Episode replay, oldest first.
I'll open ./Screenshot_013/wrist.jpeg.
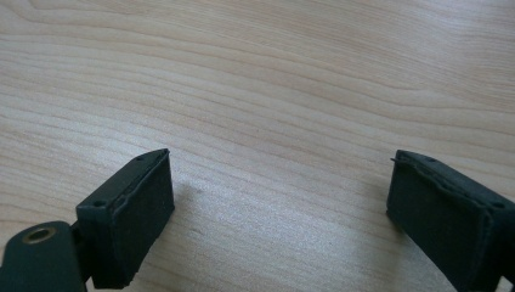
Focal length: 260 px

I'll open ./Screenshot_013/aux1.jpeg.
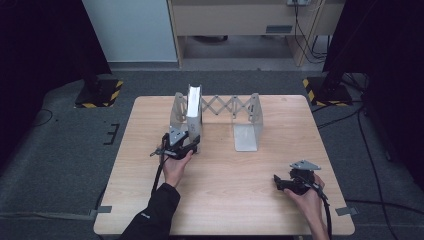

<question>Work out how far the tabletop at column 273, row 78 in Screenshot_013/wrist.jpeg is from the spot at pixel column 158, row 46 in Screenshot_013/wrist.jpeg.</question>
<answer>6.6 centimeters</answer>
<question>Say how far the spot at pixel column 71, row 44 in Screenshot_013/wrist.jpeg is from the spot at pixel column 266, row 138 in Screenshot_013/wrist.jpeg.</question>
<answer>12.0 centimeters</answer>
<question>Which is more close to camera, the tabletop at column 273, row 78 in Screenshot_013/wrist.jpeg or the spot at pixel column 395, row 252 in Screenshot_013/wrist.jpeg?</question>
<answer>the spot at pixel column 395, row 252 in Screenshot_013/wrist.jpeg</answer>
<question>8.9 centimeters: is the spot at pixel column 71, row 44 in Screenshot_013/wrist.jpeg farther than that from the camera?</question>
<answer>yes</answer>
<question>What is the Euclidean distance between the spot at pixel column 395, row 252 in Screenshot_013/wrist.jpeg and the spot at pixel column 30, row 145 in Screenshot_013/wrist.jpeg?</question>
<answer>15.5 centimeters</answer>
